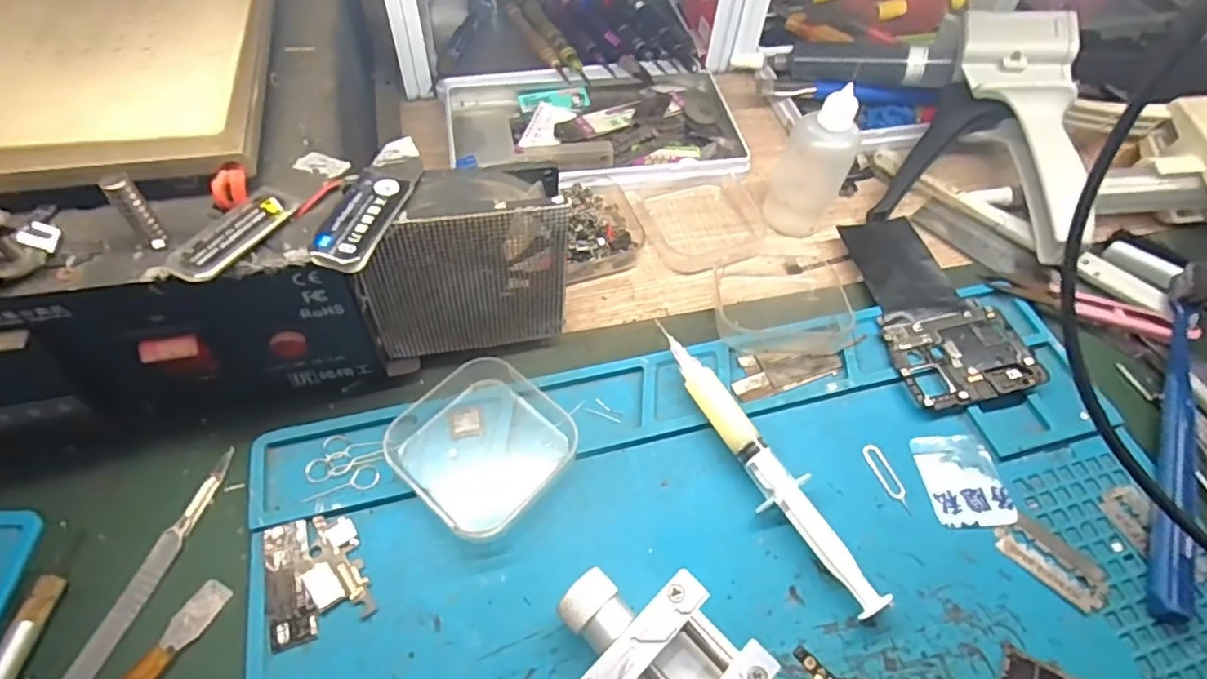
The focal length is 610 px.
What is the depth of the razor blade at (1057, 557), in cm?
24.3
